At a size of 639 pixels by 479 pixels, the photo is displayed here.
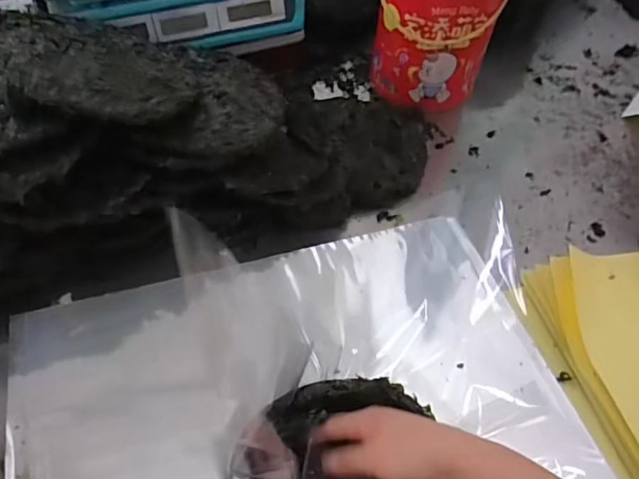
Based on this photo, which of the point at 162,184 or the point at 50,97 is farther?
the point at 162,184

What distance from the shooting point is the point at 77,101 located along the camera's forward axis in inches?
18.35

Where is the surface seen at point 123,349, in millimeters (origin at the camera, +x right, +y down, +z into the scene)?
(-210, 119, 531)

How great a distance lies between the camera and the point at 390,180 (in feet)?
2.25

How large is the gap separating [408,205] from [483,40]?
264 millimetres

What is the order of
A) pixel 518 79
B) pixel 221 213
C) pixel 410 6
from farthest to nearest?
1. pixel 518 79
2. pixel 410 6
3. pixel 221 213

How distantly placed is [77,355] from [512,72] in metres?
0.83

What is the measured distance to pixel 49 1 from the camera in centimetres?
67.6

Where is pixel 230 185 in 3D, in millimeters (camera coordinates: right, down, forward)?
(-101, -57, 583)

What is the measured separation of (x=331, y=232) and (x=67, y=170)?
0.32 m

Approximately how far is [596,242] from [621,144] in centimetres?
22.1

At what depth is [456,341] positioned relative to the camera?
0.45 meters

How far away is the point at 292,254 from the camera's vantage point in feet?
2.00

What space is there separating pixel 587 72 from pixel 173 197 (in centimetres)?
74.6

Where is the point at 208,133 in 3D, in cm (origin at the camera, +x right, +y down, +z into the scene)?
(-11.9, -10.9, 55.8)

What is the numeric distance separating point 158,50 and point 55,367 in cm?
37.7

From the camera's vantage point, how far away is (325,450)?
0.40 m

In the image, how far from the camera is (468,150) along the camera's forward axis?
773 millimetres

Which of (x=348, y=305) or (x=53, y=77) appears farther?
(x=348, y=305)

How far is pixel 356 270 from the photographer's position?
0.59 metres

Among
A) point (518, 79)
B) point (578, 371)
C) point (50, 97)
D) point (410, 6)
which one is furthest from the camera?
point (518, 79)

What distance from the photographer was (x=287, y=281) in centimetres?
59.7

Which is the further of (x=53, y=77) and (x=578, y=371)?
(x=578, y=371)
